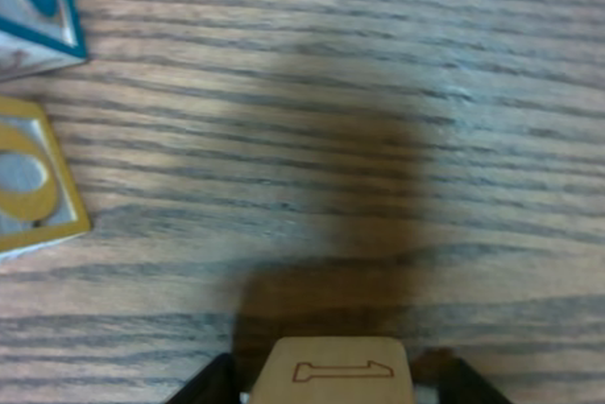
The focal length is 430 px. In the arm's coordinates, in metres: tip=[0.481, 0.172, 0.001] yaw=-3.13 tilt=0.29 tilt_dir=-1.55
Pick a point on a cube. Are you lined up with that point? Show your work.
Cube: pixel (7, 203)
Spot straight below the gripper: (349, 378)
Error right in the picture ≈ -0.062 m
Error up in the picture ≈ 0.040 m
Picture right, in the arm's axes = (cos(yaw), sin(yaw)) = (cos(-3.13), sin(-3.13)) = (-1.000, -0.012)
Picture up, in the arm's axes = (-sin(yaw), cos(yaw)) = (0.012, -1.000)
Move = error right × picture right + error up × picture up = -0.062 × (-1.000, -0.012) + 0.040 × (0.012, -1.000) = (0.062, -0.039) m
New position = tip + move = (0.481, 0.172) + (0.062, -0.039) = (0.543, 0.133) m
Distance to move = √(0.062² + (-0.039)²) = 0.073 m
Lined up (within 0.02 m)? 0.073 ≥ 0.02, so no
